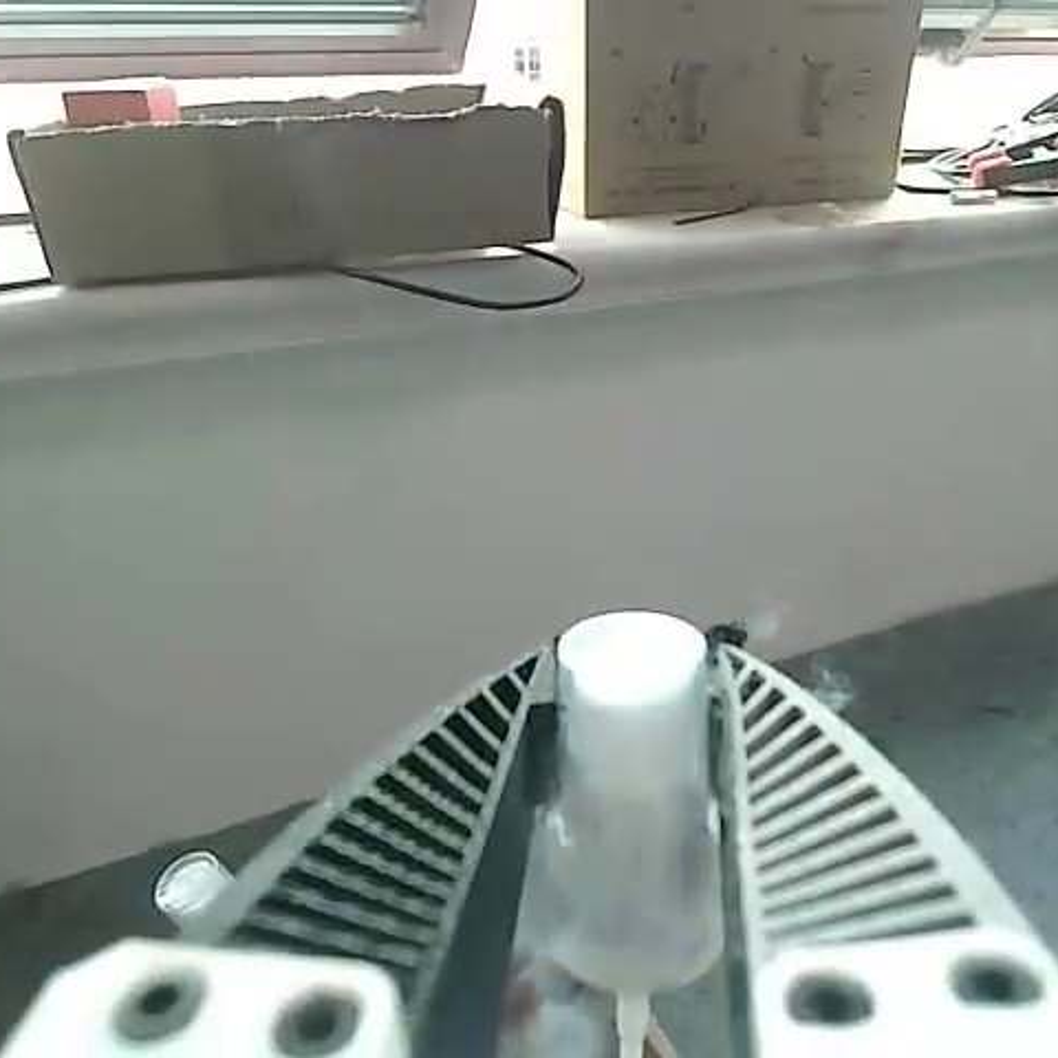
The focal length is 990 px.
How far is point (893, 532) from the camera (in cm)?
60.5
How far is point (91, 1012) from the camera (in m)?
0.072
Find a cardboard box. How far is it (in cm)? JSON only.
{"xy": [236, 188], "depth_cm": 34.9}
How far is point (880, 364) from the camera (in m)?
0.551
